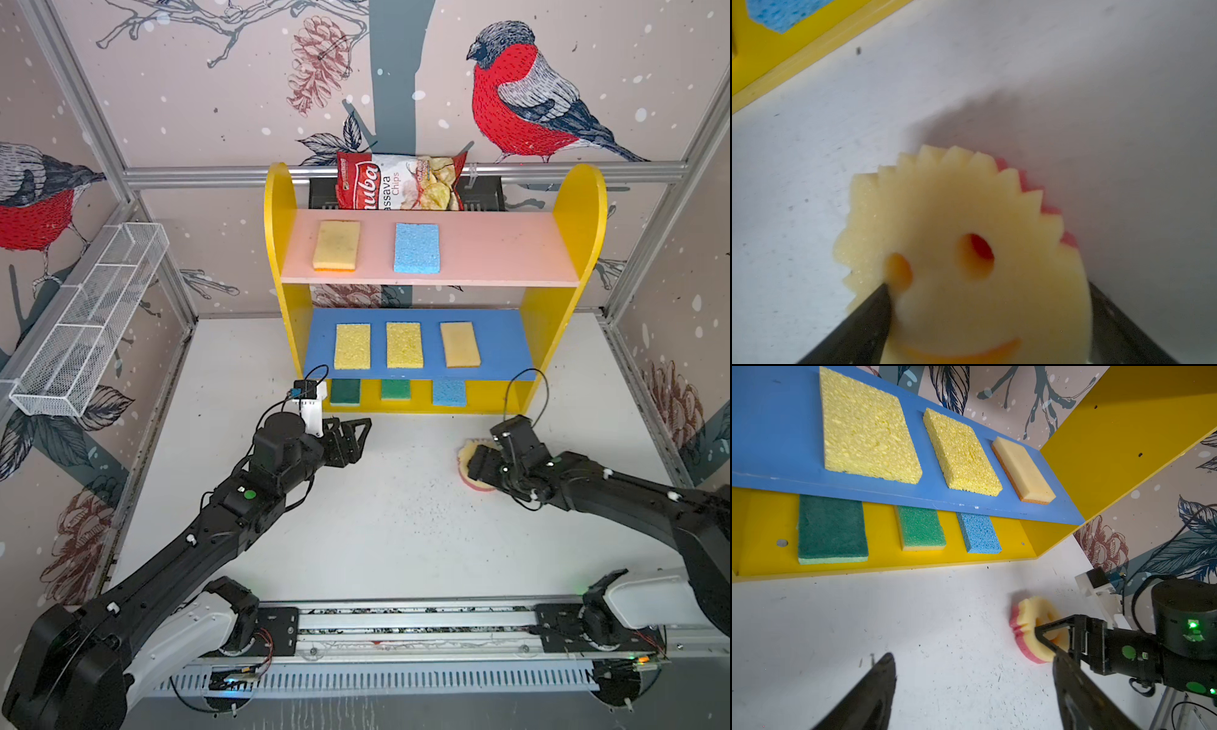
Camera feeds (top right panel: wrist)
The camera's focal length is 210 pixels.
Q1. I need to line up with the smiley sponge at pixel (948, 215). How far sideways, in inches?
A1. left 0.6in

